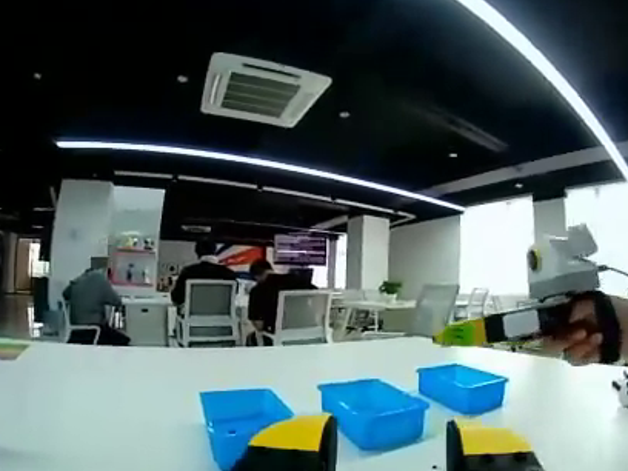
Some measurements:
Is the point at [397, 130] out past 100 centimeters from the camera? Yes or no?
Yes
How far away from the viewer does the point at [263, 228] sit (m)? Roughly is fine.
5.64 meters
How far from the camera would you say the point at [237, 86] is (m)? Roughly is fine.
2.40 meters
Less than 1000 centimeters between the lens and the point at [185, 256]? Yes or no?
Yes
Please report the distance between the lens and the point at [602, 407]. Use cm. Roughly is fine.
37 centimeters
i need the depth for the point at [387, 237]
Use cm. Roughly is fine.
552 centimeters
